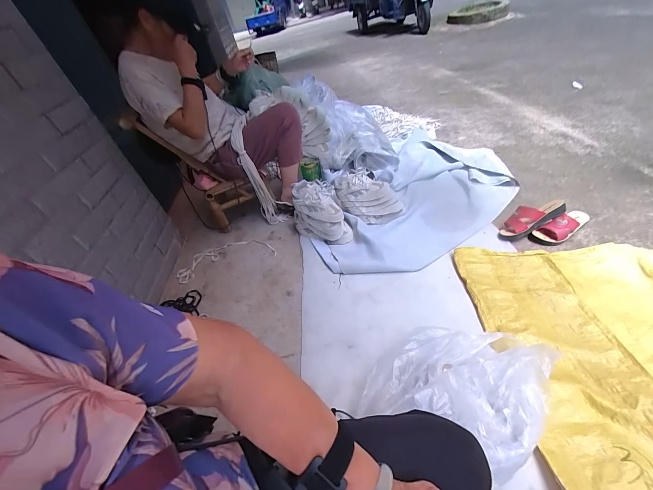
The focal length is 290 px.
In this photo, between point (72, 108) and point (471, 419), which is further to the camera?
point (72, 108)

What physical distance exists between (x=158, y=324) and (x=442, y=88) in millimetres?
2844

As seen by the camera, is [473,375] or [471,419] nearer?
[471,419]

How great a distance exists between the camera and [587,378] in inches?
26.88

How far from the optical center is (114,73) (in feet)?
4.851

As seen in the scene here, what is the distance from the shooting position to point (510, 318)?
82.7 cm

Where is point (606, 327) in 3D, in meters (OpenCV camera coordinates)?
(0.755, 0.223, 0.778)

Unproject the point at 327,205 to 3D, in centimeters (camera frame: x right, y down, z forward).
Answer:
(0.2, -15.7, 113.9)

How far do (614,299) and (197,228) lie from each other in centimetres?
165.5

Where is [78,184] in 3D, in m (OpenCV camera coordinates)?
(-0.758, -0.184, 0.880)

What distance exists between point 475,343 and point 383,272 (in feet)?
1.324

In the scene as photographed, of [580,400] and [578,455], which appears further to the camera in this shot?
[580,400]

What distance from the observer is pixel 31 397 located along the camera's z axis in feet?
0.490

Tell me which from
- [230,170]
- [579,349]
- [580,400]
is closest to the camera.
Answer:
[580,400]

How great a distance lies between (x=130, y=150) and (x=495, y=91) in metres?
2.482

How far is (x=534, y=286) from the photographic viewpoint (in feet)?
2.966

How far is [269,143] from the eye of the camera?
1.124 meters

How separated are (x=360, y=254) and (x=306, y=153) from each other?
1.884 ft

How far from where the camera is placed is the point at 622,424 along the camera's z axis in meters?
0.621

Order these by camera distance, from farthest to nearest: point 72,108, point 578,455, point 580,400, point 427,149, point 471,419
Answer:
point 427,149
point 72,108
point 580,400
point 578,455
point 471,419

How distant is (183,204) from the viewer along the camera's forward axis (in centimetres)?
147.2

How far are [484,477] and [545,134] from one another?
194.5 cm

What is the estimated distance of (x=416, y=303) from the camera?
0.897 meters
